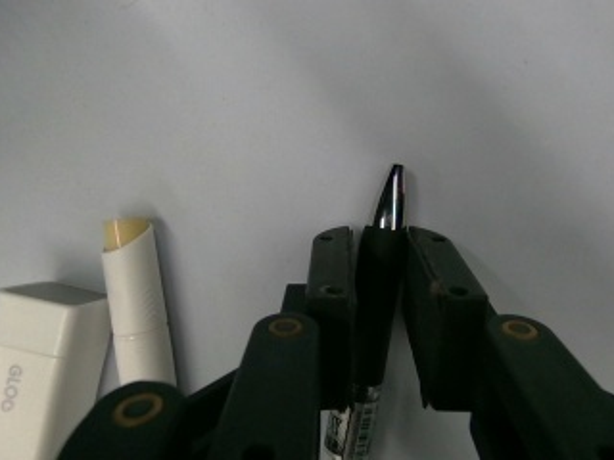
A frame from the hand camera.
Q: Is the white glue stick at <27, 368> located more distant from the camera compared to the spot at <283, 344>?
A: Yes.
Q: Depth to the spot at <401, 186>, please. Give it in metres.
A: 0.103
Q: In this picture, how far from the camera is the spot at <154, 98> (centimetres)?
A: 11.3
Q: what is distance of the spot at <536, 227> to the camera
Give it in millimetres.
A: 105
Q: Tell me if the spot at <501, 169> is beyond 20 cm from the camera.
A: No.
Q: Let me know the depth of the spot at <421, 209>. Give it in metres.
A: 0.107
